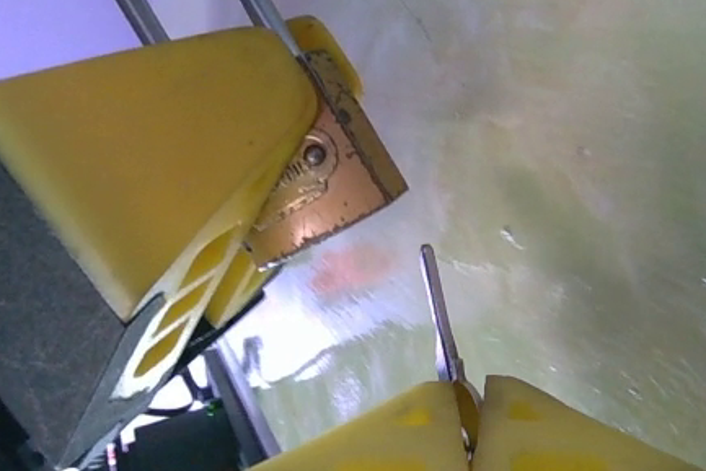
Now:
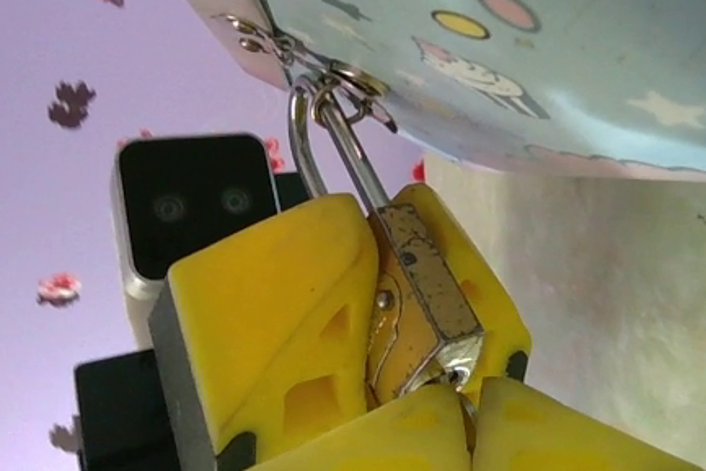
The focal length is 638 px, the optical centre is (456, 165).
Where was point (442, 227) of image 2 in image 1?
moved
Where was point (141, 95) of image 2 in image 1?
out of view
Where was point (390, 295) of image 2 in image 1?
moved
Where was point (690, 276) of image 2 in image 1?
[357, 27]
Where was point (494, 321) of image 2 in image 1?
moved
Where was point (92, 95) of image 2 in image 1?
out of view
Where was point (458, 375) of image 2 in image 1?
moved
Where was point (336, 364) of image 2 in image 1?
moved
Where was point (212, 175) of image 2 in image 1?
out of view
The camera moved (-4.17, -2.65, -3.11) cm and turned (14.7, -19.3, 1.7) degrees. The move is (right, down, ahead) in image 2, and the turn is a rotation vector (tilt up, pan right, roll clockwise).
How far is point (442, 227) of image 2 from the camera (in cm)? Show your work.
Same point in image 1: it moved, so can't triangulate
Estimated depth ≈ 10.3 cm
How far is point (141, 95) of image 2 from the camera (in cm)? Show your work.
Same point in image 1: out of view, so can't triangulate
Estimated depth ≈ 74.4 cm
